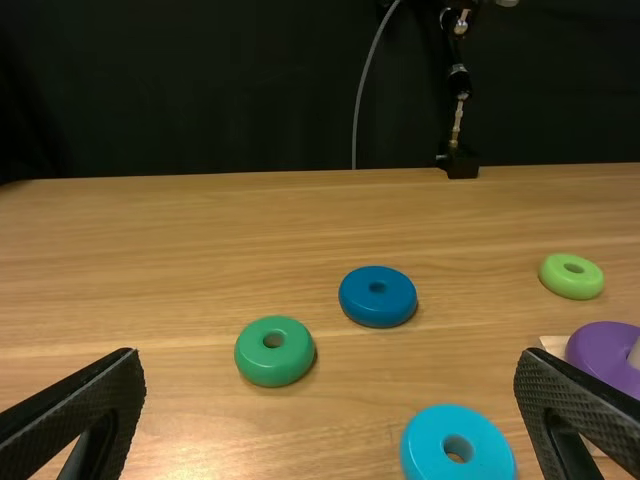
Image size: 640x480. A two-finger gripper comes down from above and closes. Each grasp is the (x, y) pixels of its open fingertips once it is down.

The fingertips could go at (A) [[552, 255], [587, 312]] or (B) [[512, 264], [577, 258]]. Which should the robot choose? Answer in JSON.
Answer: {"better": "A", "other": "slips"}

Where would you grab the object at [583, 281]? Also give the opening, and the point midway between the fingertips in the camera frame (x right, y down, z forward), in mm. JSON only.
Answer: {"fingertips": [[527, 267], [614, 297]], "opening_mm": 75, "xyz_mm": [233, 42, 368]}

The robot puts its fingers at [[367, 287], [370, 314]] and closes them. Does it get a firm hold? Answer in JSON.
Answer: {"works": false, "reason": "too_narrow"}

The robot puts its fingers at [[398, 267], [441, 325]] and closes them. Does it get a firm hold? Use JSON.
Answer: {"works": false, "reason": "slips"}

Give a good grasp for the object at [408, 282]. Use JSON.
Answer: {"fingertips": [[328, 294], [427, 306]]}

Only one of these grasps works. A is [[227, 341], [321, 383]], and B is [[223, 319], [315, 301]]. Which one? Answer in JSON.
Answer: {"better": "A", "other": "misses"}

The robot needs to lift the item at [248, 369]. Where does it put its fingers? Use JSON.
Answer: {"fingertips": [[220, 363], [327, 350]]}

